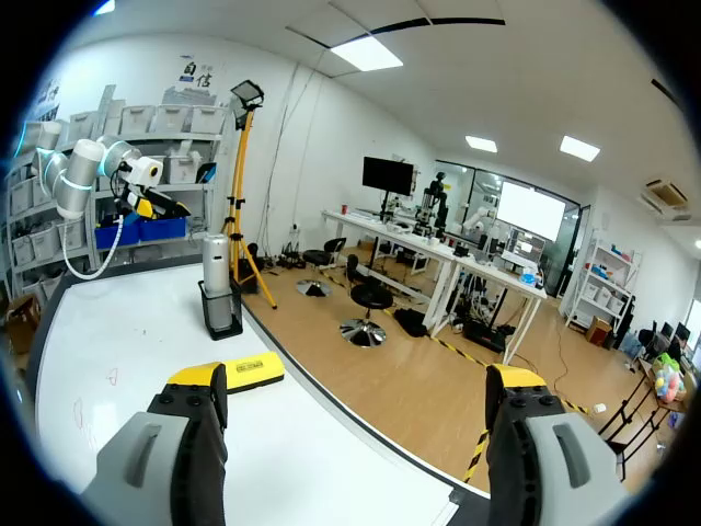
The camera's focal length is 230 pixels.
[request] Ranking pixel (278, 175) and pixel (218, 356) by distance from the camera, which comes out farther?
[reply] pixel (278, 175)
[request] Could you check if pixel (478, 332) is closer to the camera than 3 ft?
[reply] no
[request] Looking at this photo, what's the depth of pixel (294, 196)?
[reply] 9.2 ft
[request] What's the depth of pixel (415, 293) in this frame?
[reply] 8.3 ft
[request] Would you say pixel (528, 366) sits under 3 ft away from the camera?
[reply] no
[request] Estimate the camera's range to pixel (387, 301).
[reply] 5.2 ft
